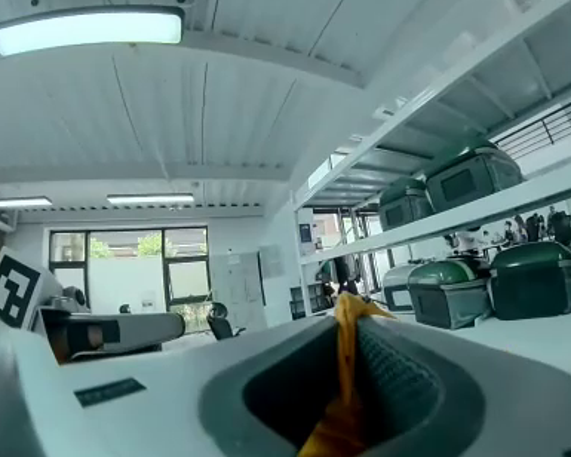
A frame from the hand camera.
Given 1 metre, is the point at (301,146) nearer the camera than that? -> no
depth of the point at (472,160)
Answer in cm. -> The depth is 51.9 centimetres.
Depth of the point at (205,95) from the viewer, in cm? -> It's 180.5 centimetres away.
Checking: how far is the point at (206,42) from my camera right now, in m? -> About 1.179 metres from the camera.
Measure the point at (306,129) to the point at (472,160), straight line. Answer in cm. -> Roughly 212.9 centimetres.
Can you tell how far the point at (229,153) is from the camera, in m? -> Its depth is about 2.819 metres.
